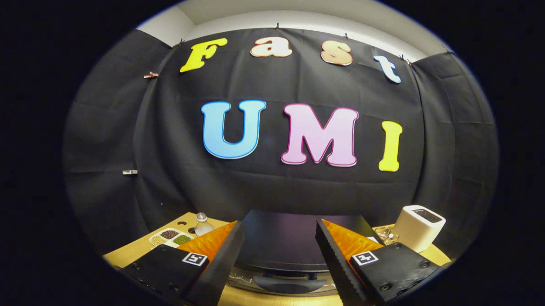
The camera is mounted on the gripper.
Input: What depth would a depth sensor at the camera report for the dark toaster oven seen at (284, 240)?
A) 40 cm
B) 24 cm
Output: B) 24 cm
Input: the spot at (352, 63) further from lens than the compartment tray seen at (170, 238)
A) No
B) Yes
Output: B) Yes
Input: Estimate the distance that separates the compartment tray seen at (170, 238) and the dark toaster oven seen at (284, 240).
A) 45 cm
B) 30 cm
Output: A) 45 cm
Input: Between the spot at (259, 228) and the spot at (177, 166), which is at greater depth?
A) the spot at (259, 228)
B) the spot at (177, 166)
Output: B) the spot at (177, 166)
